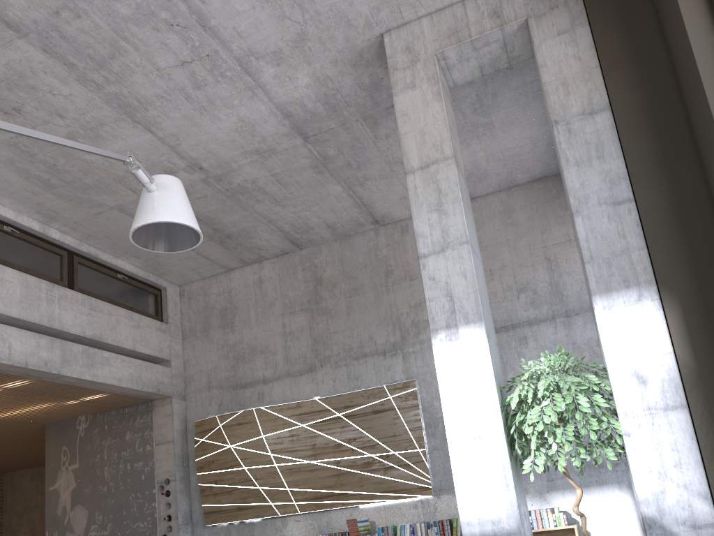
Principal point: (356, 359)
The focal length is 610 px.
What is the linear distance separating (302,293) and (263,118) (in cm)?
325

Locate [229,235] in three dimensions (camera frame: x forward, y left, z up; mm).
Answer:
(8431, 1755, 1717)

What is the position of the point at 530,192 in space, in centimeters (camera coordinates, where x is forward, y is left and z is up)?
(798, -227, 219)

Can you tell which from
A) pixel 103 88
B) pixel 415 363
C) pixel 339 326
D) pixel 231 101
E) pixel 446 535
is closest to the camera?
pixel 103 88

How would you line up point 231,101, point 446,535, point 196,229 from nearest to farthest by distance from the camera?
point 196,229 → point 231,101 → point 446,535

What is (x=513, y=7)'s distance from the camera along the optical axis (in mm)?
4787

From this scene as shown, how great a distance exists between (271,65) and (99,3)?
1438 millimetres

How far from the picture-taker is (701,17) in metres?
3.73

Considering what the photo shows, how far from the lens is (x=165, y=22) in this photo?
190 inches

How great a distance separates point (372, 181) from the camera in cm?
752

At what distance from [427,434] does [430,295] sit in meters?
3.62

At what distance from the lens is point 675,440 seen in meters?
3.82

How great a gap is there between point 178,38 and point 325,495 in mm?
5576

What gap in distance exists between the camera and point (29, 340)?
6988 millimetres

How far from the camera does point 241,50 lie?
5.20 metres

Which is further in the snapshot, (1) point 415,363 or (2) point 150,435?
(2) point 150,435

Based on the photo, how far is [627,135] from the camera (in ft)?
14.0

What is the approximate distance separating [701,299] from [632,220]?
0.70 m

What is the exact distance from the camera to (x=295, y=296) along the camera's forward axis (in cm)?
904

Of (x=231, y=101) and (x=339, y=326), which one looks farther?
(x=339, y=326)

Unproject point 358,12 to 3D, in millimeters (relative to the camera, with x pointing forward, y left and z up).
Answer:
(4958, -8, 2819)

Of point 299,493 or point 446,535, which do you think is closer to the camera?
point 446,535

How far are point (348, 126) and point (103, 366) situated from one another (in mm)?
4387
